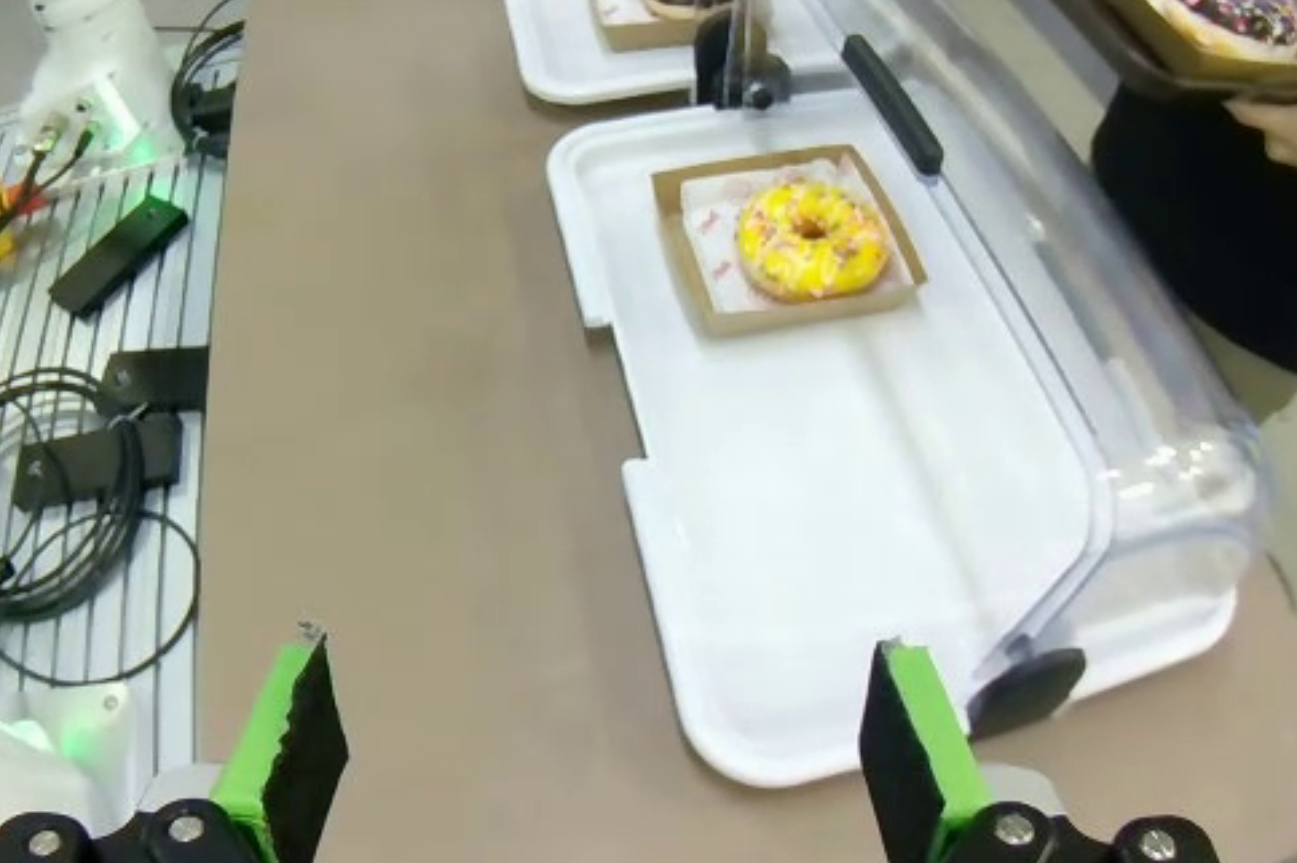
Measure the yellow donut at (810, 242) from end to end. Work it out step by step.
True size ≈ 9.3 cm
Opposite edges: (738, 242), (888, 242)
Apparent size = 888 − 738 = 150 px
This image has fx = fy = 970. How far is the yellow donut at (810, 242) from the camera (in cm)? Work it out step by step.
Distance = focal length × true size ÷ apparent size = 970 × 9.3 ÷ 150 = 60.1 cm
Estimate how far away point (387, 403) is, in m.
0.576
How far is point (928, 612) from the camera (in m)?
0.458
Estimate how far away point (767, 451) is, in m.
0.522
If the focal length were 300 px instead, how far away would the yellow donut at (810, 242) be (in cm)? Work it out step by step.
Distance = focal length × true size ÷ apparent size = 300 × 9.3 ÷ 150 = 18.6 cm
